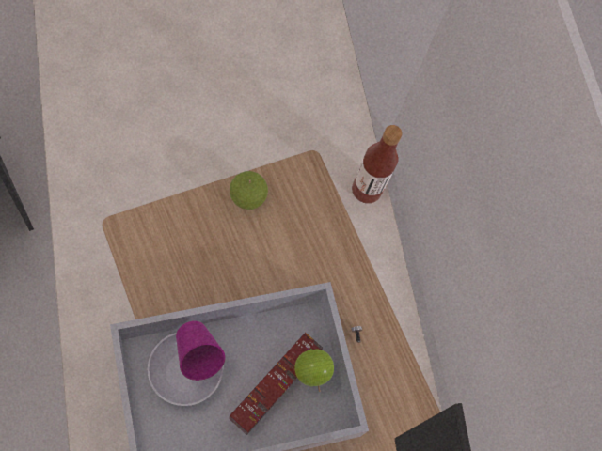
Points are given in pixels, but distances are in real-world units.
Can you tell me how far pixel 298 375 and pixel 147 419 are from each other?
0.266 metres

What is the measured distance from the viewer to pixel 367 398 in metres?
1.412

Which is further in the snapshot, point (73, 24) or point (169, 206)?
point (73, 24)

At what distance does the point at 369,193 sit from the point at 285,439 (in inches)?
18.63

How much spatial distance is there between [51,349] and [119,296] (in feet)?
3.156

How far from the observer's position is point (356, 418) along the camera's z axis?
4.414 feet

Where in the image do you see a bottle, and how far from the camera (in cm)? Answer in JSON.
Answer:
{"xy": [377, 166], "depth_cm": 141.9}

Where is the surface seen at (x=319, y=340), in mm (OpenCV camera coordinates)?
(33, 206, 1438)

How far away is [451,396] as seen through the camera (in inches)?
92.47

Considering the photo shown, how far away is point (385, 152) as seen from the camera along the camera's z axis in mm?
1388

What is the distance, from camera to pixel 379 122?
268.4 cm

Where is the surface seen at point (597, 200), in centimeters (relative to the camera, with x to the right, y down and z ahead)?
(53.0, -4.5, 143.8)

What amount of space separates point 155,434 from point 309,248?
0.432 m

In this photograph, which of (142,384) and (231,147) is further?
(231,147)

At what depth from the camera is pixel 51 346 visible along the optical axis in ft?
7.497

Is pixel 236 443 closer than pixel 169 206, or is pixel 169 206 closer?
pixel 236 443

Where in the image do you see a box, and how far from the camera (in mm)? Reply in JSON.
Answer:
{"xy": [271, 386], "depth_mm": 1361}

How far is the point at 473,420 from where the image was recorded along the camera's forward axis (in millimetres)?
2191

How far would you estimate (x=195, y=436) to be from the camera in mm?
1352
